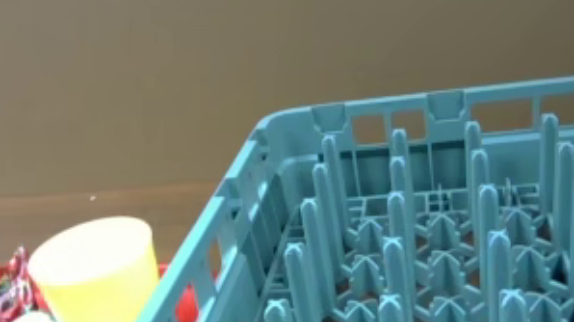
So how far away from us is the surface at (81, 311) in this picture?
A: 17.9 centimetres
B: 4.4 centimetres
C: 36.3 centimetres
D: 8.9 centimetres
C
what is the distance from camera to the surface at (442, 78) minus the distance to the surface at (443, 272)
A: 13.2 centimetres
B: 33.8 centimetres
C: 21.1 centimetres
C
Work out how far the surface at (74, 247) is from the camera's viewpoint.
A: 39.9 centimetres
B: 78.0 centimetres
A
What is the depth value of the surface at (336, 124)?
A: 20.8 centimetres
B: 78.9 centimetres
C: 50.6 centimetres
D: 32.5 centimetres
C
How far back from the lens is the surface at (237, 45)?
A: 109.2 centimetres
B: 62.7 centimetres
B
